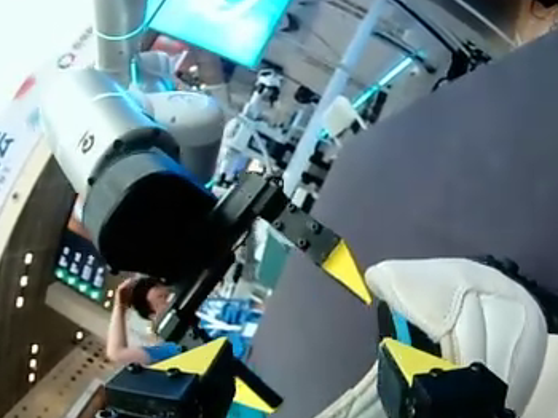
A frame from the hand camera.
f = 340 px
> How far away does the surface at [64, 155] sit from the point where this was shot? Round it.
About 25 cm
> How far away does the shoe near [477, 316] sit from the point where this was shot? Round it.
About 11 cm
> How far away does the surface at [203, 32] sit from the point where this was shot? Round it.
About 136 cm
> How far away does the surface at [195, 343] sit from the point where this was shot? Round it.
About 21 cm
